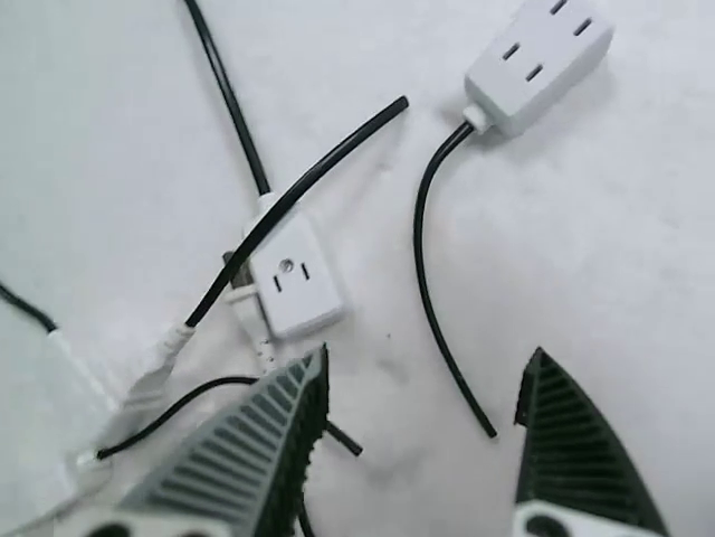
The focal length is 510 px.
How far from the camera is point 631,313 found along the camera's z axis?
17.1cm

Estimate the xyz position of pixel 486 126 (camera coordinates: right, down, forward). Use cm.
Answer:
(4.9, -4.7, 17.7)

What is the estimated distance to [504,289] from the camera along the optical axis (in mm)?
178

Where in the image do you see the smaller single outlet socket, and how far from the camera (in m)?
(293, 280), 0.180 m

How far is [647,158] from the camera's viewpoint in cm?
16.9

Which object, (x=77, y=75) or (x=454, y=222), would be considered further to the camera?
(x=77, y=75)

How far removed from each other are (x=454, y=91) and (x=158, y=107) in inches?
4.47

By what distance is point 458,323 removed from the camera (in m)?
0.18

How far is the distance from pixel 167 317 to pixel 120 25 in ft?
0.38

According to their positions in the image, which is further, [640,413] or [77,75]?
[77,75]

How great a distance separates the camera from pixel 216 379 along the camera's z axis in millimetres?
199

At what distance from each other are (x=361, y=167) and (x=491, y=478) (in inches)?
4.72

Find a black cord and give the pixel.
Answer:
(302, 190)

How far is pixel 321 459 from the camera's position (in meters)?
0.19

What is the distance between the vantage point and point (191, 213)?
0.650 feet

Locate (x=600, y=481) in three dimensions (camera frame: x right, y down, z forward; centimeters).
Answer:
(4.1, 3.6, 8.3)

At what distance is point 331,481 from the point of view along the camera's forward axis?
19.1 centimetres

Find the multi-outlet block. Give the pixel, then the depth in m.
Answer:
[539, 56], 0.163 m

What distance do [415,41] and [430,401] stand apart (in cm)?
12.9
